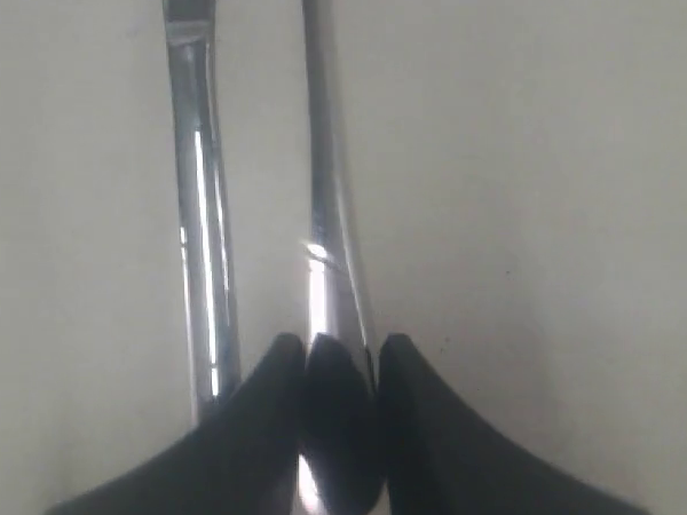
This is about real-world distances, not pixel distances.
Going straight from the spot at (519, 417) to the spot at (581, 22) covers 103 millimetres.
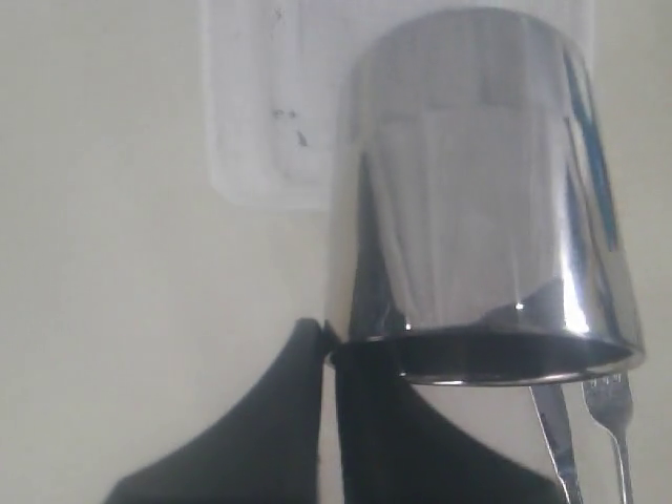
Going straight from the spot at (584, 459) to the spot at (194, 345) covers 244 millimetres.
